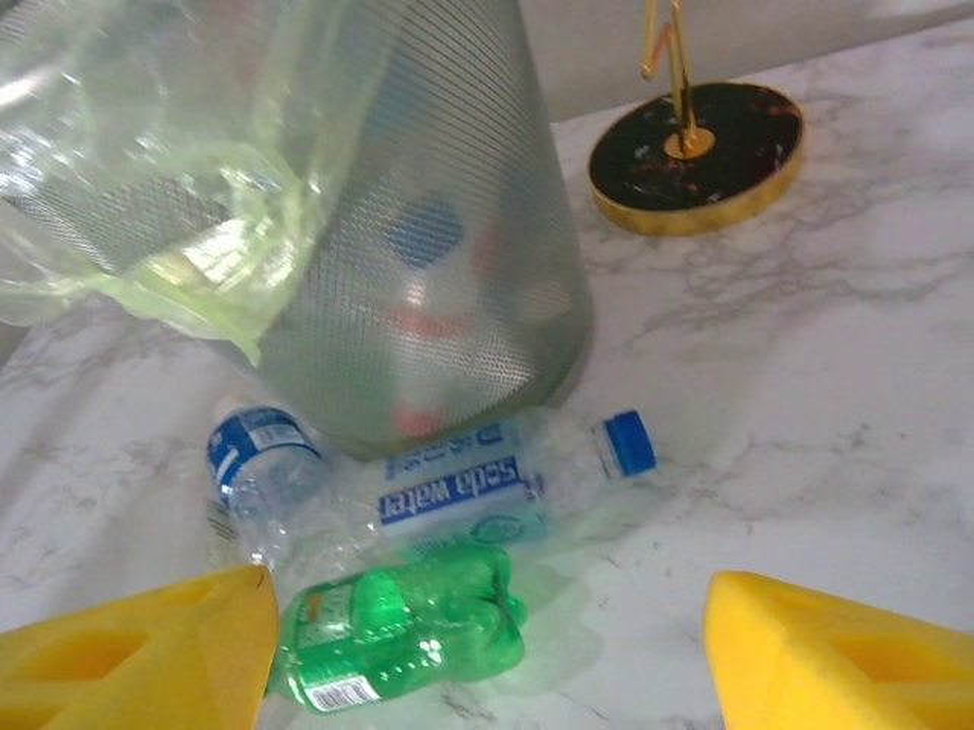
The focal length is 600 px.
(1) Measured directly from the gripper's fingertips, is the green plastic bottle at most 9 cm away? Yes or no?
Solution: no
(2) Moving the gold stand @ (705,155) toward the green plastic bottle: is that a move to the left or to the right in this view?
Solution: left
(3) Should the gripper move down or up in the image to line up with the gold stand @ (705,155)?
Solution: up
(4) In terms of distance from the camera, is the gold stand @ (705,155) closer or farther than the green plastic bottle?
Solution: farther
